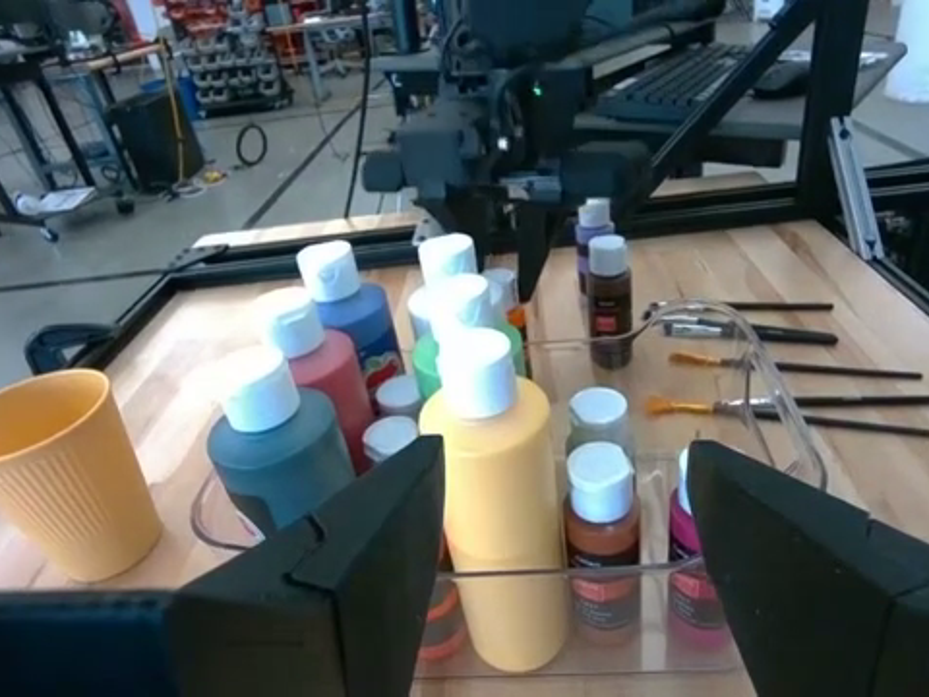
Does nudging the blue bottle at (353, 301) toward the right edge of the picture mean closing in on the white cap at (597, 465) sideways? Yes.
Is it accurate to tell a viewer of this photo that the yellow bottle at (486, 409) sits on the left side of the orange cup? No.
To help a person at the camera spot the white cap at (597, 465), should I tell them it's right or left of the orange cup? Right.
